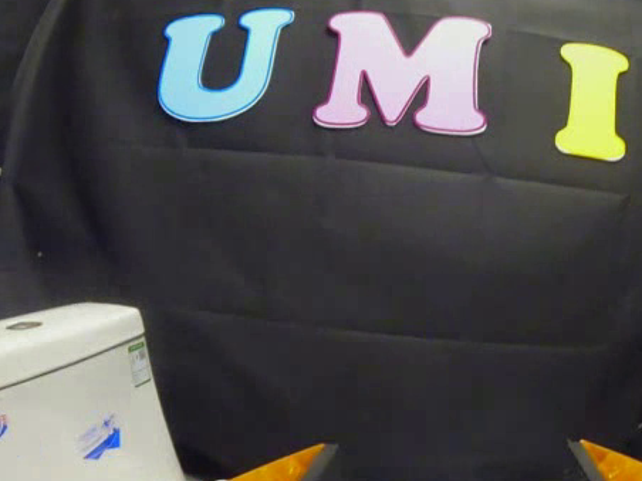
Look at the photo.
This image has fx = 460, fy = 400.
The estimated depth of the black cloth wall at <421, 297> from the camera is 92 cm.
The estimated depth of the point at <423, 156> from the camera is 89 cm.
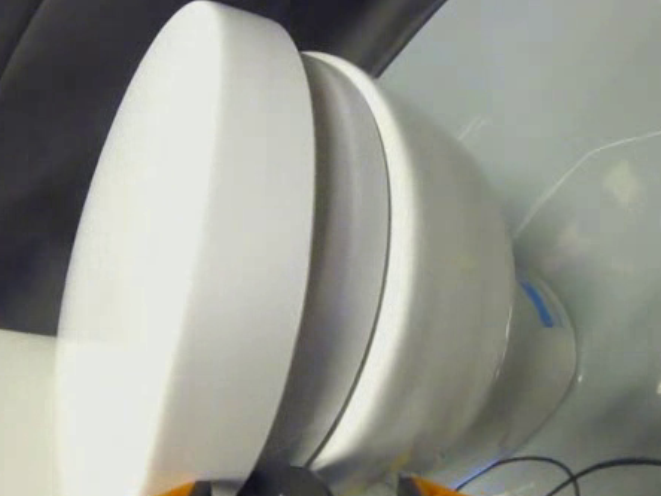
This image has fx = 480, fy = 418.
The estimated depth of the point at <8, 17> from the camera is 56 cm.
The estimated depth of the point at <0, 388> from the camera is 42 cm.
